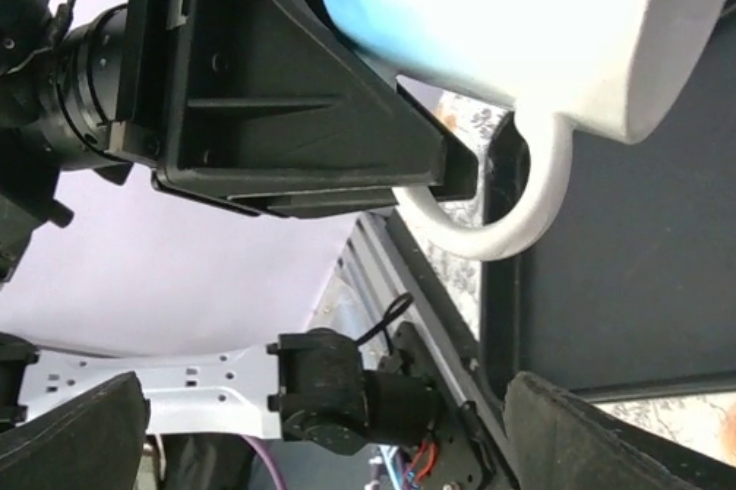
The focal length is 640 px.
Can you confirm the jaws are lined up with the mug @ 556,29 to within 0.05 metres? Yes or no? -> No
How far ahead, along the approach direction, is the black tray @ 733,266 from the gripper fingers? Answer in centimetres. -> 14.7 centimetres
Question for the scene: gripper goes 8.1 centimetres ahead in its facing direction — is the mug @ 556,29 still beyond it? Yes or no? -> No
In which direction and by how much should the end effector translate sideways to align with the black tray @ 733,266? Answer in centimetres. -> 21.6 centimetres right
